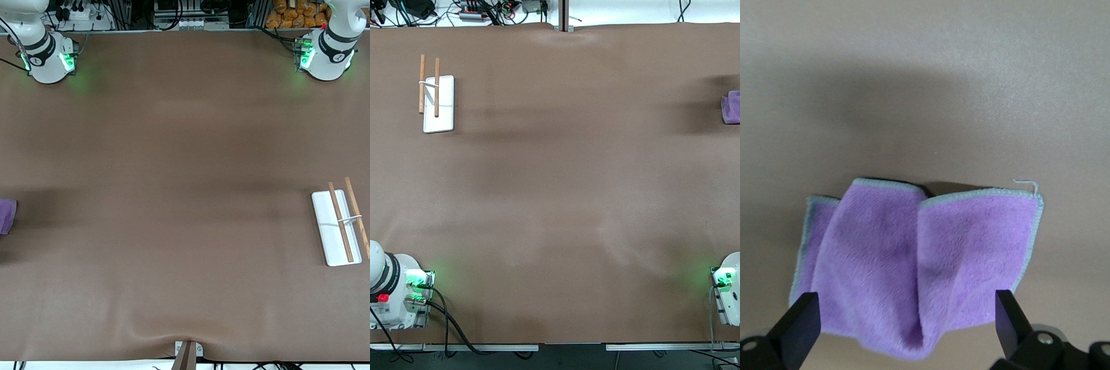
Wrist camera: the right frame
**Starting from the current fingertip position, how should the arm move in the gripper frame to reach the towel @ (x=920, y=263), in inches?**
right: 0.2, up: 0.1, forward: 1.5

